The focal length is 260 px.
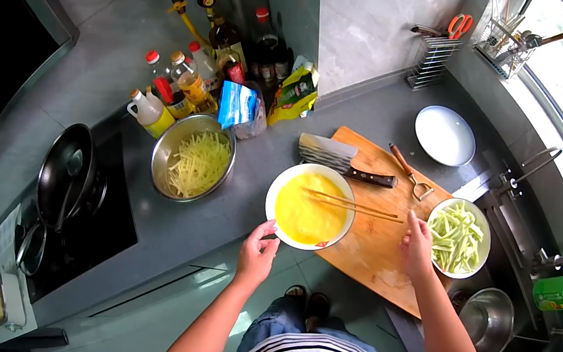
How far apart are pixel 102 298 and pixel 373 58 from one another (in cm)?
109.7

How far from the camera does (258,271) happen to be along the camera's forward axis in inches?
17.94

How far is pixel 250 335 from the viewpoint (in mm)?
568

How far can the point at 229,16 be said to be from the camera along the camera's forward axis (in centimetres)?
67.2

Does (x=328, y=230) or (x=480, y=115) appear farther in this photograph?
(x=480, y=115)

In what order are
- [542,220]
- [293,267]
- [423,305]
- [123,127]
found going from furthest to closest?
[293,267] → [123,127] → [542,220] → [423,305]

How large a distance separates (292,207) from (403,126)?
0.415 m

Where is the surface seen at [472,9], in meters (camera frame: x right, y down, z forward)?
(0.543, -0.513, 0.501)

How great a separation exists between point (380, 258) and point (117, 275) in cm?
74.5

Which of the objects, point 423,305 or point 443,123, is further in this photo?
point 443,123

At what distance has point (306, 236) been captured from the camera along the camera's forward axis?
580mm

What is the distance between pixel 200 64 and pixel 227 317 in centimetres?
61.7

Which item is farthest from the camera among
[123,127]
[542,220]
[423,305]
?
[123,127]

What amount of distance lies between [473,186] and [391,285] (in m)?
0.396

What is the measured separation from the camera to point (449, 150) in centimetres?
63.3

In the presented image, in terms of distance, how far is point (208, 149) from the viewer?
682 mm

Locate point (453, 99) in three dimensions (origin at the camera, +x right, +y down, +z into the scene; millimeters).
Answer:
(588, -279, 738)

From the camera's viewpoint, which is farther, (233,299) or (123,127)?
(123,127)

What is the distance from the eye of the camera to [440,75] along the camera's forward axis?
0.741 meters

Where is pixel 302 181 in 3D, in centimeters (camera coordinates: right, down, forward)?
(5.1, 1.4, 63.0)

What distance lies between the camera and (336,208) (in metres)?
0.595

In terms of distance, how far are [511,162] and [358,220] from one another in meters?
0.566

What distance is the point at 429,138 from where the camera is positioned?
0.642 metres
